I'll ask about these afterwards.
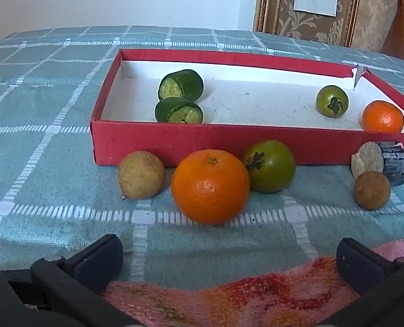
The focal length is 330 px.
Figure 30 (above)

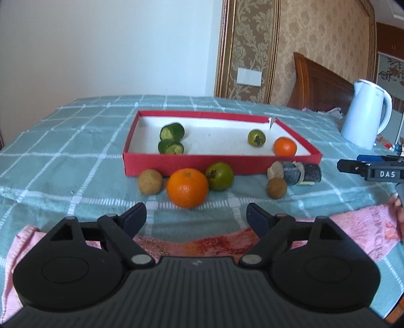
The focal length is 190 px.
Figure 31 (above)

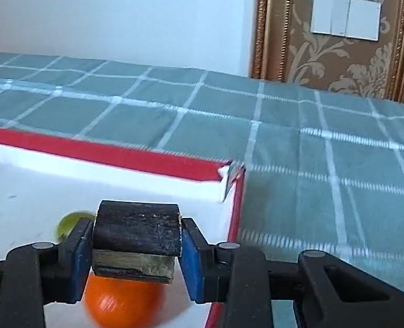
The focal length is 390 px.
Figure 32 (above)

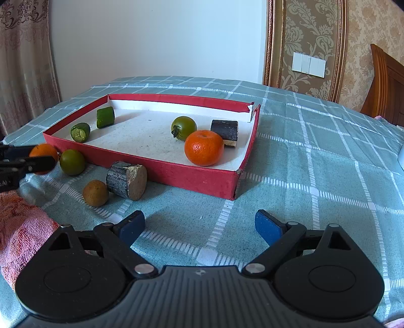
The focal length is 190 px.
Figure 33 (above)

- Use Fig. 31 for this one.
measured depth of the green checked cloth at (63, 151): 26 centimetres
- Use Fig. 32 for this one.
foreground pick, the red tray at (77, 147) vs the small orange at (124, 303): the small orange
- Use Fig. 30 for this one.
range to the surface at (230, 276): 15 centimetres
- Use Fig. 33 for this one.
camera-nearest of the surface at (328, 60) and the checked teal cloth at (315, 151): the checked teal cloth at (315, 151)
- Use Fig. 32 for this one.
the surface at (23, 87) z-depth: 51 centimetres
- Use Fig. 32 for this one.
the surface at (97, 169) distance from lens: 32 centimetres
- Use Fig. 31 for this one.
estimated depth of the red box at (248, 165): 24 centimetres
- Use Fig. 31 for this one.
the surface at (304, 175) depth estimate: 22 centimetres
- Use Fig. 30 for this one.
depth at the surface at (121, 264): 14 centimetres
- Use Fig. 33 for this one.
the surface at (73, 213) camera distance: 15 centimetres
